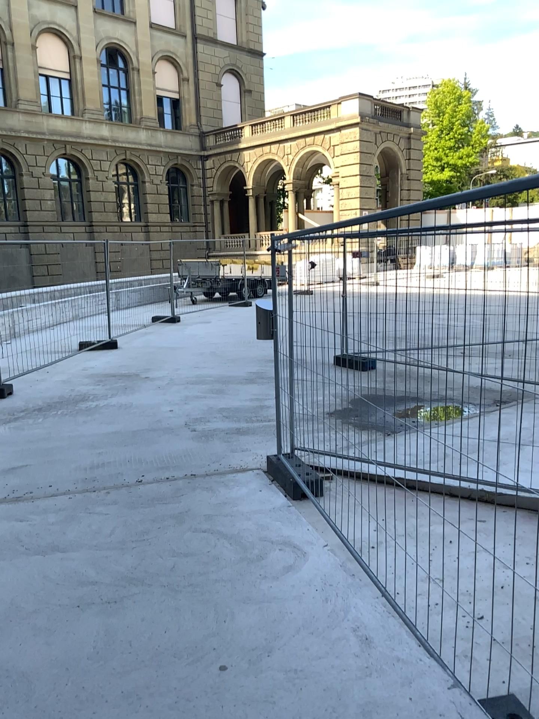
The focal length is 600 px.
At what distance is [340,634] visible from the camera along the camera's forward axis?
7.86 ft

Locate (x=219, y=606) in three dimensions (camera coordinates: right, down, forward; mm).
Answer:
(-220, 1137, 2664)

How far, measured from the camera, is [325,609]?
8.54 ft

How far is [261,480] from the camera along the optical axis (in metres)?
4.72

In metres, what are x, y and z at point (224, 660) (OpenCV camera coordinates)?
(-0.16, 1.16, 2.25)

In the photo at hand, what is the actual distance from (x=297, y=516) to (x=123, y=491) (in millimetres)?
1394

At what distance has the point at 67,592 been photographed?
9.47ft

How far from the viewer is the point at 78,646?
2.39 m

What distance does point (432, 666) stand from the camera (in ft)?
7.31

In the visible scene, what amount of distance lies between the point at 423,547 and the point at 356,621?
1.20 metres

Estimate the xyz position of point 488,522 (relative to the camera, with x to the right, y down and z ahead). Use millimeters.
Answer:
(1381, 1071, 3748)

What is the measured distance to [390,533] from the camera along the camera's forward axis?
12.4ft

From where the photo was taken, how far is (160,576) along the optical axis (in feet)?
9.91

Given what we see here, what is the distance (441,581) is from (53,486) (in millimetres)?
2980

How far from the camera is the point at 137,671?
2205 millimetres
